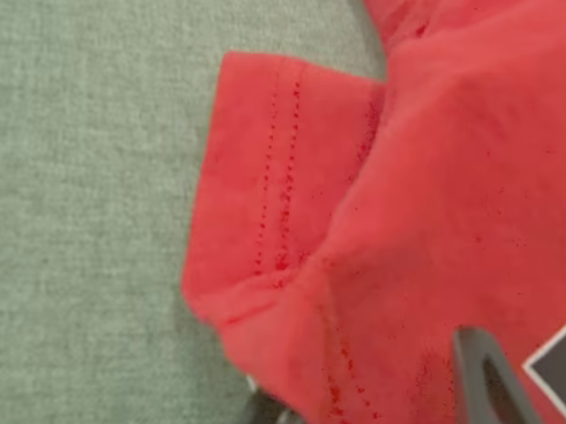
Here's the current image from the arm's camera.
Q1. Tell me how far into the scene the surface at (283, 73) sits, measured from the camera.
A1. Approximately 6.7 inches.

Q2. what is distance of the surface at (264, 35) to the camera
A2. Approximately 7.5 inches.

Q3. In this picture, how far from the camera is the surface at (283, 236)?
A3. Approximately 5.6 inches.

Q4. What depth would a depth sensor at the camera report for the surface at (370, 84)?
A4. Approximately 6.8 inches.

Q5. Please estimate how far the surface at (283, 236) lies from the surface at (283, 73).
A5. Approximately 1.9 inches.

